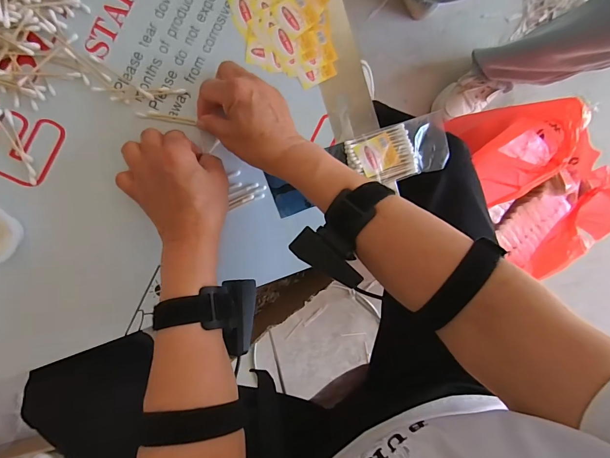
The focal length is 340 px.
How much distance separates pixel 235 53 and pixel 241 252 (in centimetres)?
21.5

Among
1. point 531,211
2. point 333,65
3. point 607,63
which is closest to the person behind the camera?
point 333,65

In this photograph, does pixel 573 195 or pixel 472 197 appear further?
pixel 573 195

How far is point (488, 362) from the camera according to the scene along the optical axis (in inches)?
9.22

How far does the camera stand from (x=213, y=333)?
0.28 metres

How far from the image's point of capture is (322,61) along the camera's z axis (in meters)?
0.39

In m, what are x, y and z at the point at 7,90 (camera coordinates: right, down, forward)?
(-0.289, -0.133, 0.330)

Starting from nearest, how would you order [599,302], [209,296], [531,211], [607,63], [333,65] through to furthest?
1. [209,296]
2. [333,65]
3. [607,63]
4. [531,211]
5. [599,302]

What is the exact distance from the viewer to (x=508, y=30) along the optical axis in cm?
93.2

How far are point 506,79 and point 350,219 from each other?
0.75 meters

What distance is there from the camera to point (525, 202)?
710 mm

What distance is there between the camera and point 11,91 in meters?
0.33

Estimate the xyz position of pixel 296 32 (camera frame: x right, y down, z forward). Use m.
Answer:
(-0.010, -0.216, 0.379)

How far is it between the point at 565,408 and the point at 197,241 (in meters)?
0.27

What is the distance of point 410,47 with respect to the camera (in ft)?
2.86

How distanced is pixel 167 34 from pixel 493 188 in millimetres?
537

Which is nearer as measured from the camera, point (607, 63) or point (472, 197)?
point (472, 197)

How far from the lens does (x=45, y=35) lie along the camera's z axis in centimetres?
33.0

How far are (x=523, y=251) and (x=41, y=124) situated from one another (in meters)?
0.80

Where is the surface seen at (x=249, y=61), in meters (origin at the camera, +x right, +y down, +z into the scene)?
(-0.061, -0.183, 0.376)

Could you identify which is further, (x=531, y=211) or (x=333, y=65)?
(x=531, y=211)

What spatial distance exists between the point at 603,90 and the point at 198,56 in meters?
1.19

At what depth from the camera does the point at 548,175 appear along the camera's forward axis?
0.53 m
